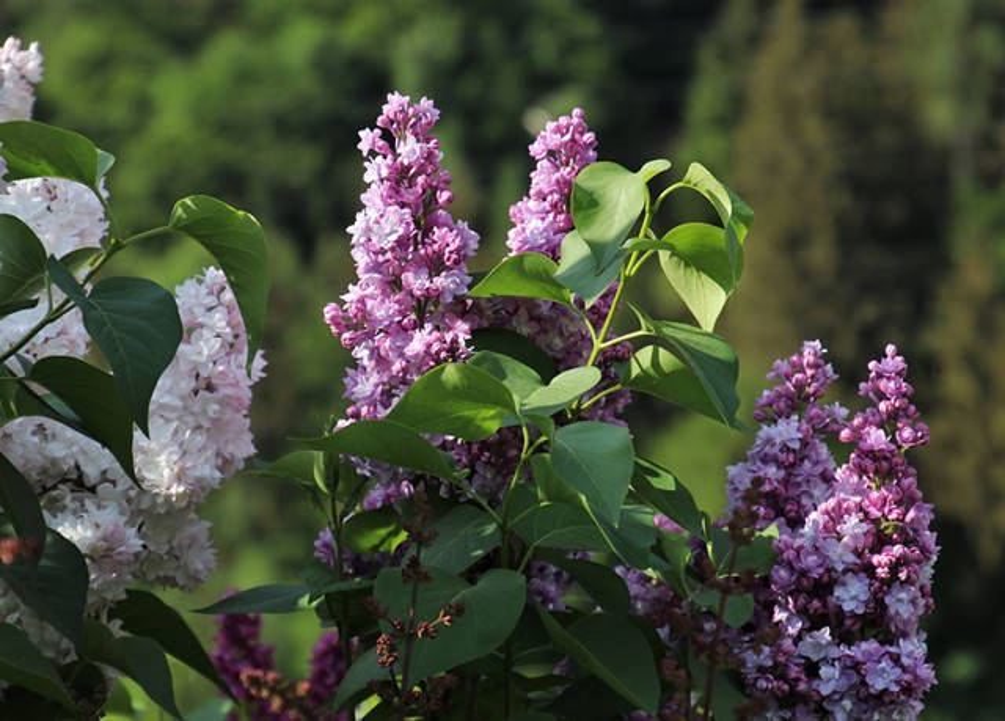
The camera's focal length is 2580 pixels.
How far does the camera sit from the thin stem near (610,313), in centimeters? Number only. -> 125.1
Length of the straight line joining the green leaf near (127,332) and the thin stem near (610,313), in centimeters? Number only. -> 24.1
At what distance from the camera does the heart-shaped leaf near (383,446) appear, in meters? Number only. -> 1.162
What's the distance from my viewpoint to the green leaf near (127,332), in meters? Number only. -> 1.150
